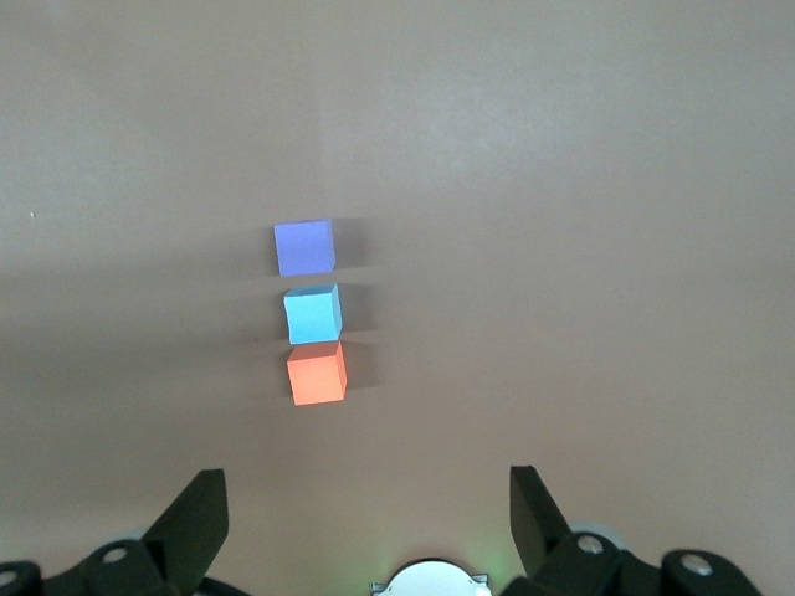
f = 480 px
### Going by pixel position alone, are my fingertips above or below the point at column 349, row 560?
above

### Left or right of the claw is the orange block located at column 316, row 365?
left

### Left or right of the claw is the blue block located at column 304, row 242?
left

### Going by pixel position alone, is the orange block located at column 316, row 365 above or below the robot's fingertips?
above

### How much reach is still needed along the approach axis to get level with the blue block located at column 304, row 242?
~40.4 cm

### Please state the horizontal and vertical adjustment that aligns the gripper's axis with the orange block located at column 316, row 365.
9.0 cm left, 7.1 cm down

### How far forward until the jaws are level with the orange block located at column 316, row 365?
~42.7 cm

